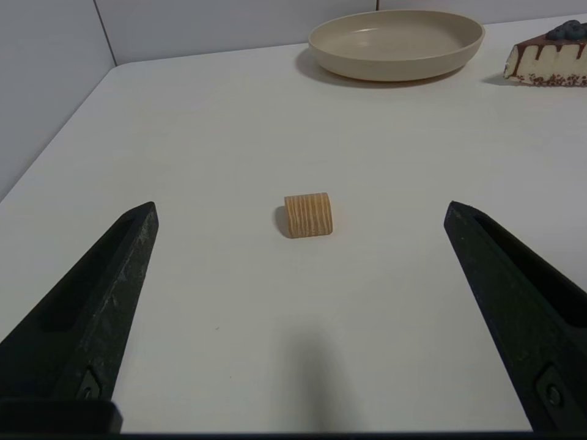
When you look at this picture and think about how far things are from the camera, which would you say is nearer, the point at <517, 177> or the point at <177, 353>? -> the point at <177, 353>
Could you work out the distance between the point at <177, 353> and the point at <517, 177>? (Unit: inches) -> 10.9 inches
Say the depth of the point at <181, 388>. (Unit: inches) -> 7.9 inches
